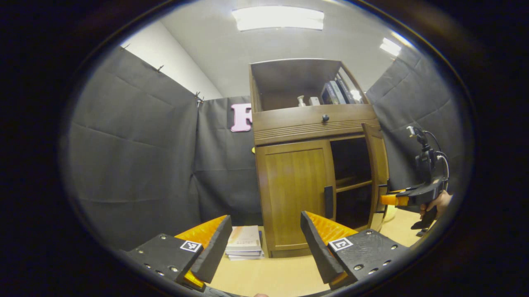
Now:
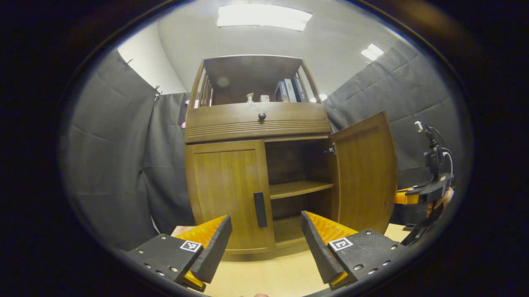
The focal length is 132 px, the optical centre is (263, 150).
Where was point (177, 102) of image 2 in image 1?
[222, 107]
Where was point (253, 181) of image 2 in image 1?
[322, 178]
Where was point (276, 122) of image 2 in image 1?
[337, 123]
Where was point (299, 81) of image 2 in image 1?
[343, 83]
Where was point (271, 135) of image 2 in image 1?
[335, 135]
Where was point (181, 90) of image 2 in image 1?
[220, 95]
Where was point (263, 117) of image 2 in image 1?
[326, 119]
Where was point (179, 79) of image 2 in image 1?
[214, 85]
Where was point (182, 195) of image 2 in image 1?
[236, 196]
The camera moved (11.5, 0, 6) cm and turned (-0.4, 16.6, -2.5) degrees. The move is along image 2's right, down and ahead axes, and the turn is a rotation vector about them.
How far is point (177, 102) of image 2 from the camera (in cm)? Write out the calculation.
Match in image 1: (222, 107)
Lens distortion: too large to triangulate
Depth ~ 108.8 cm
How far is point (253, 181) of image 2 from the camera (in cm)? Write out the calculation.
Match in image 1: (322, 178)
Lens distortion: too large to triangulate
Depth ~ 45.8 cm
